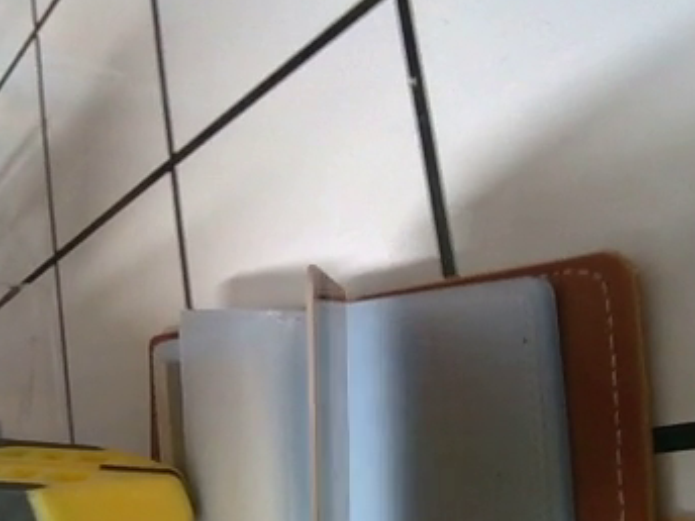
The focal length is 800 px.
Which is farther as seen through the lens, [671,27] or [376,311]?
[376,311]

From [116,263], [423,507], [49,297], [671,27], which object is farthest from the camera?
[49,297]

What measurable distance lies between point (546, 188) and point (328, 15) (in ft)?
0.248

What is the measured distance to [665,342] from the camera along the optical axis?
0.122 m

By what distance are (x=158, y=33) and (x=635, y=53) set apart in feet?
0.545

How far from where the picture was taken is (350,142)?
0.594 feet

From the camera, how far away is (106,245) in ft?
0.913

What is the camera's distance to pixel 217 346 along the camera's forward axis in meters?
0.201

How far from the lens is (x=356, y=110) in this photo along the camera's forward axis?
0.180 meters

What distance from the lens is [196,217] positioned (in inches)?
9.09

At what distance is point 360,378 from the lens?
163 mm

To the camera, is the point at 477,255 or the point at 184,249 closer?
the point at 477,255

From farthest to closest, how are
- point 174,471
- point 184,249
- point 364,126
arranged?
point 184,249 > point 174,471 > point 364,126

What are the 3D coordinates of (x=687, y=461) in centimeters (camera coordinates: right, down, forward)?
(5.0, 3.0, 11.8)

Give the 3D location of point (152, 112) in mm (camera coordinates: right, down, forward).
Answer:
(-62, -46, 255)

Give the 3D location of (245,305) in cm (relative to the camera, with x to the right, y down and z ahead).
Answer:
(-2.7, 1.2, 20.9)

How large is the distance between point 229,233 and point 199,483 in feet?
0.222

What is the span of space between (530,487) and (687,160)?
0.057m

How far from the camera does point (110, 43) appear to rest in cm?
28.1

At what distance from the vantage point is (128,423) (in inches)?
10.21

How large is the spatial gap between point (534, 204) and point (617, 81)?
2.4cm

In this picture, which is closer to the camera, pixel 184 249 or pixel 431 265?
pixel 431 265

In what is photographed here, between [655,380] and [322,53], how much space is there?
0.108 metres
